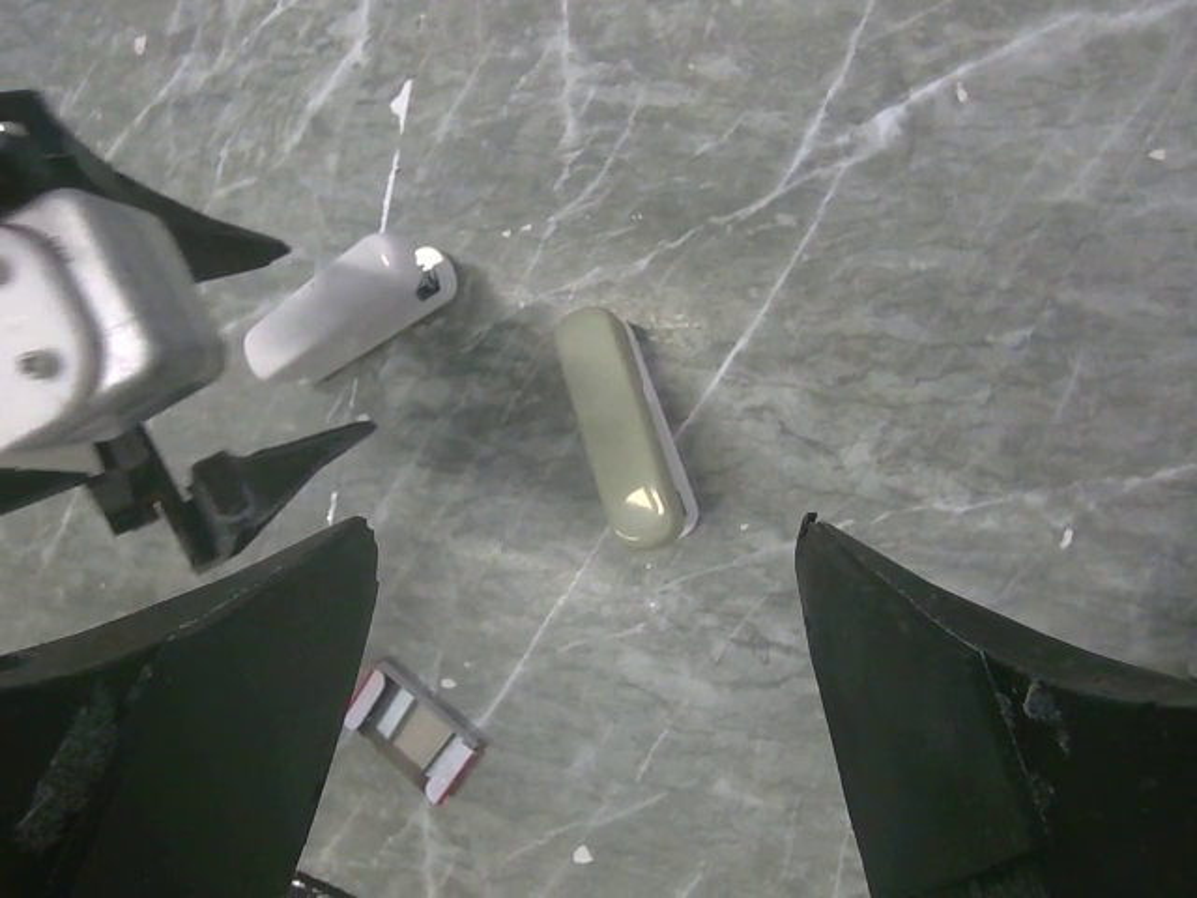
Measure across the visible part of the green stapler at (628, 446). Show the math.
Physical size ~ 10.4 cm
Opposite edges: (579, 309), (663, 543)
Size in pixels = sqrt((663 - 579)**2 + (543 - 309)**2) = 249 px
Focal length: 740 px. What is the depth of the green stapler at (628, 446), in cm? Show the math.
Depth = focal length * physical size / size in pixels = 740 * 10.4 / 249 = 30.9 cm
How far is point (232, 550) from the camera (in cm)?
23.9
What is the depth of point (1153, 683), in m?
0.071
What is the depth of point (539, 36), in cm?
34.9
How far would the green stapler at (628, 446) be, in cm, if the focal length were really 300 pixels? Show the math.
Depth = focal length * physical size / size in pixels = 300 * 10.4 / 249 = 12.5 cm
